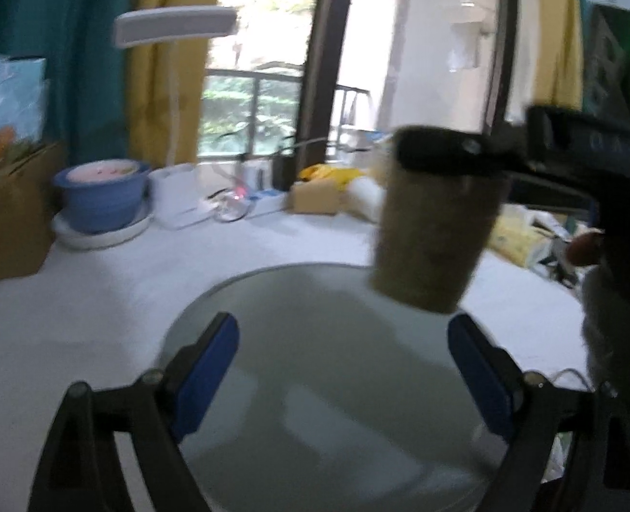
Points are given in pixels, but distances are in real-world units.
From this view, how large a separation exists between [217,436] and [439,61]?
127.3 centimetres

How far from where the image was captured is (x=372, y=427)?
0.179 m

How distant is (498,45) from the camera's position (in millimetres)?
805

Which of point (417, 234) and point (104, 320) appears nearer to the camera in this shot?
point (417, 234)

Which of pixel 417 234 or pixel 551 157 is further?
pixel 417 234

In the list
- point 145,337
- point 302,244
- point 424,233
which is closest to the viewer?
point 424,233

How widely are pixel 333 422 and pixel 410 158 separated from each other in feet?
0.564

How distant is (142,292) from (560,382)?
1.454ft

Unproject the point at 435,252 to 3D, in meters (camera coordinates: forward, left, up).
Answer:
(0.122, -0.052, 0.001)

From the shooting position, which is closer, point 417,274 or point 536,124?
point 536,124

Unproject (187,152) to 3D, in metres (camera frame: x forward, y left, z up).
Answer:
(0.462, 0.226, 0.176)

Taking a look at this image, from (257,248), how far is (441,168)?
12.66 inches

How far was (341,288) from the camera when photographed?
334mm

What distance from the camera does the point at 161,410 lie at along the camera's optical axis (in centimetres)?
6.9

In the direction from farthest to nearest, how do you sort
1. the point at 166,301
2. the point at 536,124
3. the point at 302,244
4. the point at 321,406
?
the point at 302,244, the point at 166,301, the point at 321,406, the point at 536,124

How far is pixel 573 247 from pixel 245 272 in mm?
318

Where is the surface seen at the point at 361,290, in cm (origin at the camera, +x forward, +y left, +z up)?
(33.4, -5.2, -4.0)

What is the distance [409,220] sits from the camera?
0.124 meters

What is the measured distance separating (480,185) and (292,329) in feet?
0.671

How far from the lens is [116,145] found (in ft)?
1.283

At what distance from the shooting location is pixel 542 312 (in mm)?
313

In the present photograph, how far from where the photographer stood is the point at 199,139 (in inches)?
18.42

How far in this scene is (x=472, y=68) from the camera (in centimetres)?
91.9
